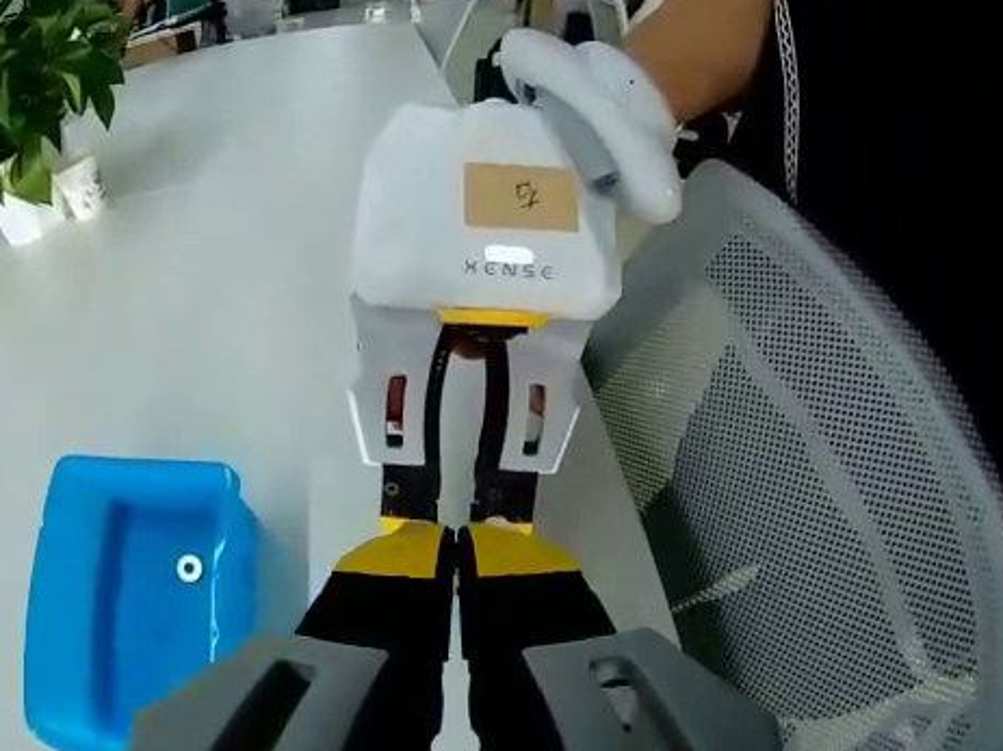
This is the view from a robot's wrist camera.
(1) how long is the thing, the tan sticker
Use a full sentence.
Solution: In real life, the tan sticker is about 2.4 cm long.
(2) Give the 3D distance separating the tan sticker at (503, 198) and the blue container at (144, 576). Use a full sentence.
Solution: The tan sticker at (503, 198) and the blue container at (144, 576) are 26.5 cm apart.
(3) Say which is nearer to the lens: the blue container or the tan sticker. Use a full sentence.
Solution: Depth-wise, of the blue container and the tan sticker, the nearer is the tan sticker.
